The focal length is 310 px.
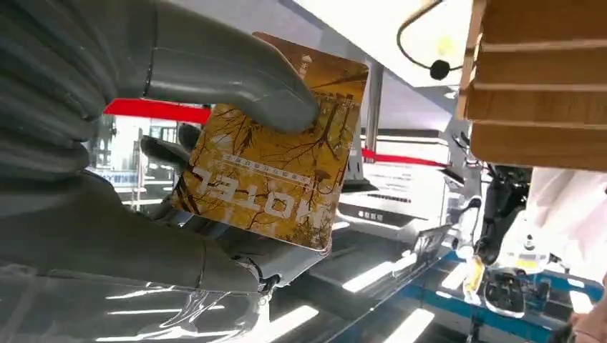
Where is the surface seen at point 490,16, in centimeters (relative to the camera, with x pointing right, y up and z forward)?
(6.9, 5.8, 11.3)

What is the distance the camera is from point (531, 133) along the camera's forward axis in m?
0.172

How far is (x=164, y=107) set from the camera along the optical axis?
0.866 m

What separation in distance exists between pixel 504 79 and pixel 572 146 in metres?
0.075

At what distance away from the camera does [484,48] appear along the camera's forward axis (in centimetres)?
11.6

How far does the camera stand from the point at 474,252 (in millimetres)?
1822

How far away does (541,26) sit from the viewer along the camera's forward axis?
107mm

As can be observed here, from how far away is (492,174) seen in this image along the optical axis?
1.834 m

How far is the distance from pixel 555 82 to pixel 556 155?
0.219 ft

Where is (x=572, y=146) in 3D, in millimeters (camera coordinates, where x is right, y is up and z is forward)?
(143, 15, 163)

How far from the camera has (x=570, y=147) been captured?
16.4cm

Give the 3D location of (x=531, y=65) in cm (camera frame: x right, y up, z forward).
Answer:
(9.0, 4.3, 12.2)

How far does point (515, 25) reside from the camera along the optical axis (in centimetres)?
11.0

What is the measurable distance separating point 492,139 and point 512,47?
8.4 cm

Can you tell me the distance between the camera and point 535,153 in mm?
172
